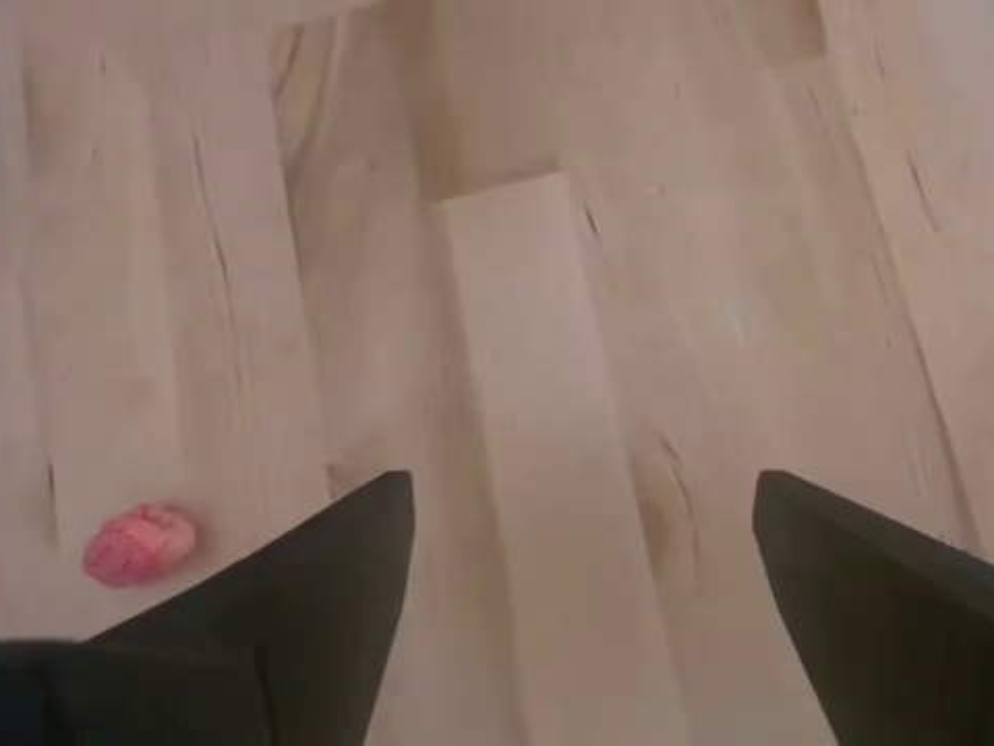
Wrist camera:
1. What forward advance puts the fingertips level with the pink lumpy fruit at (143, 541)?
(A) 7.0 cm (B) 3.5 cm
A
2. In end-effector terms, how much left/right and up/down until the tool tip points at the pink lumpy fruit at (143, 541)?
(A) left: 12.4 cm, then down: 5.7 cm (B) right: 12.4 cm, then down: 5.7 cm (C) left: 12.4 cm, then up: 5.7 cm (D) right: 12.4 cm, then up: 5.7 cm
A
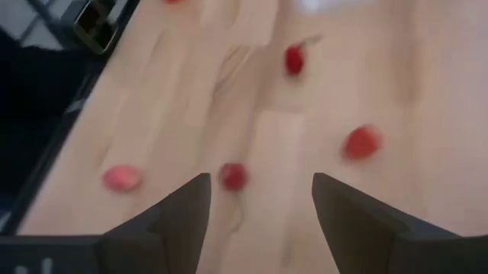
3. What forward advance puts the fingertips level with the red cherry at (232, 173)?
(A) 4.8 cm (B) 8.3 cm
B
